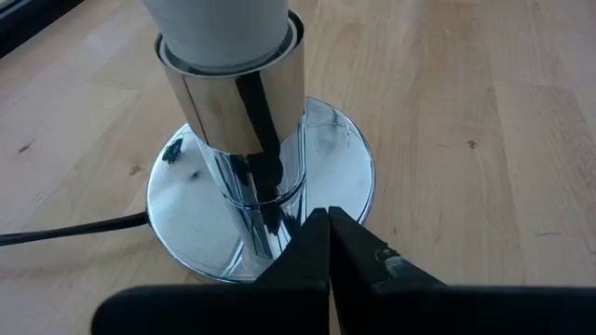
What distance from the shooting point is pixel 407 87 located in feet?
0.674

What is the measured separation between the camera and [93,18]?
0.281 m

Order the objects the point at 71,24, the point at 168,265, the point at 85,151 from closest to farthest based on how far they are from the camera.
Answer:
the point at 168,265 < the point at 85,151 < the point at 71,24

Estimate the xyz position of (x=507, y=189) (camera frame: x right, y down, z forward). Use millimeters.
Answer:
(109, 10, 157)

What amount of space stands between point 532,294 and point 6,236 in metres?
0.213

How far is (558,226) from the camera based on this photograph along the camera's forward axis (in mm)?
145

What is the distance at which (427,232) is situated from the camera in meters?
0.147

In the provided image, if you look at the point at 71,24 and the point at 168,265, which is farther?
the point at 71,24

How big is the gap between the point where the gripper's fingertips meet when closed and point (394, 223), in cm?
5.5

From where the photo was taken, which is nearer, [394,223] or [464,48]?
[394,223]

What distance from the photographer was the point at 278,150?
3.40 inches

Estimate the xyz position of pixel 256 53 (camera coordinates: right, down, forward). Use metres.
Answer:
(-0.009, -0.025, 0.063)

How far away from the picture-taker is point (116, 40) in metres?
0.260

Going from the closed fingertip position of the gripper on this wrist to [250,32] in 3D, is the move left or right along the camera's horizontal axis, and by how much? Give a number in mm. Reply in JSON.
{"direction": "left", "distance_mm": 20}

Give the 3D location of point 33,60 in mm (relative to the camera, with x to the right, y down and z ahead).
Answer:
(-219, -90, 244)

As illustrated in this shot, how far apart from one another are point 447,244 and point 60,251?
0.192 meters

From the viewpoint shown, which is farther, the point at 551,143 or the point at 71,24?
the point at 71,24

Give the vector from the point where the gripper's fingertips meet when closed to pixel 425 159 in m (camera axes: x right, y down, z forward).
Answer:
(0.061, -0.025, 0.061)

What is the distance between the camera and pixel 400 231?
0.148m

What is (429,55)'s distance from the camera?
0.732 feet

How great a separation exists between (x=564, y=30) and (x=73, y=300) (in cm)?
36.8

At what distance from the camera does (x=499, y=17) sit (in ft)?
0.814

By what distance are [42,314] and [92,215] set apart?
0.163 ft

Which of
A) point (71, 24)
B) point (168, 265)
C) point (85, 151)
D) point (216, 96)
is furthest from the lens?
point (71, 24)

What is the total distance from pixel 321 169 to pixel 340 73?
4.10 inches

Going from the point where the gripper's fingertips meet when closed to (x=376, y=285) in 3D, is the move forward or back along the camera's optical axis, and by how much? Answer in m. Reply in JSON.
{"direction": "back", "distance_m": 0.051}

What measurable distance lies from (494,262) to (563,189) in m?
0.061
